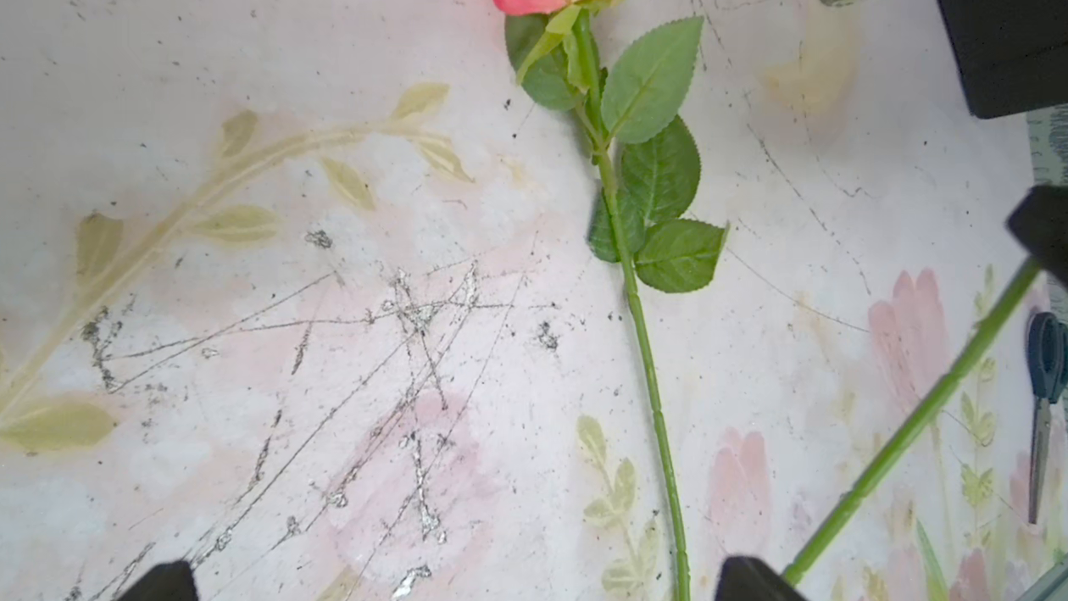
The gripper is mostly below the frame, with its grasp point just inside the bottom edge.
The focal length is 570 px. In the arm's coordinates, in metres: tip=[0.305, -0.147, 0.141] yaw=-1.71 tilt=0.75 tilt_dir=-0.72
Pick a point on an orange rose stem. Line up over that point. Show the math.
Orange rose stem: pixel (588, 108)
Where the gripper would land: (298, 466)
Gap right in the image ≈ 0.120 m
Gap up in the image ≈ 0.140 m
Image right, in the arm's axes = (cos(yaw), sin(yaw)) = (cos(-1.71), sin(-1.71)) = (-0.139, -0.990)
Image up, in the arm's axes = (-sin(yaw), cos(yaw)) = (0.990, -0.139)
Move = gap right * image right + gap up * image up = 0.120 * (-0.139, -0.990) + 0.140 * (0.990, -0.139) = (0.122, -0.138) m
Goal = tip + move = (0.305, -0.147) + (0.122, -0.138) = (0.427, -0.285) m
Length of the move = sqrt(0.122^2 + (-0.138)^2) = 0.184 m
Lined up before the move (within 0.02 m)? 0.184 >= 0.02, so no
